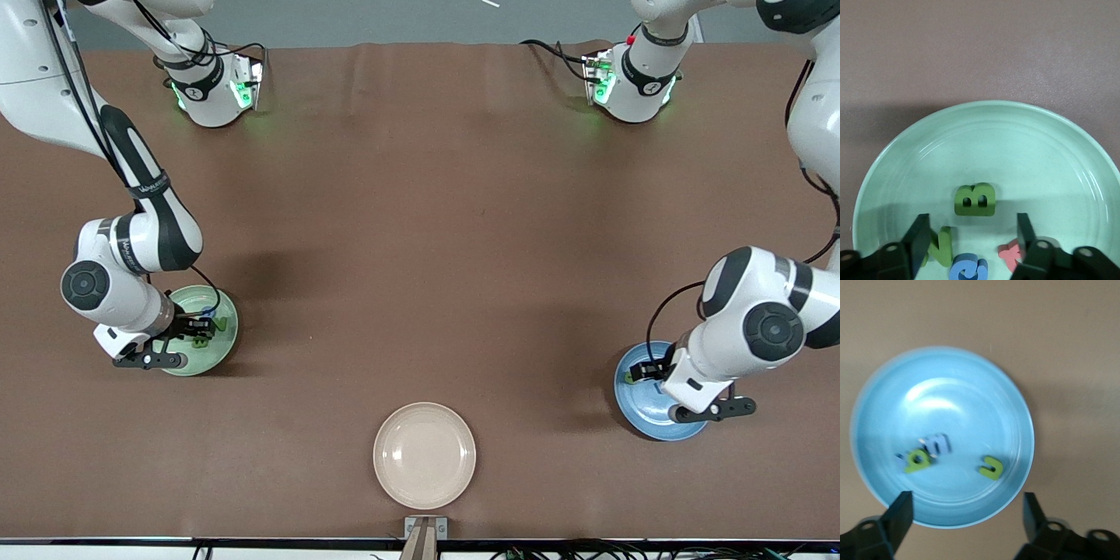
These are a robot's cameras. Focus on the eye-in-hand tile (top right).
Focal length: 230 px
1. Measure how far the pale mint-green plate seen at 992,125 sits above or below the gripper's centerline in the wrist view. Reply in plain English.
Offset is 0.070 m up.
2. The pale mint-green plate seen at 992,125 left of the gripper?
No
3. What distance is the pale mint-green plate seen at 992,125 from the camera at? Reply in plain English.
The camera is 0.161 m from the pale mint-green plate seen at 992,125.
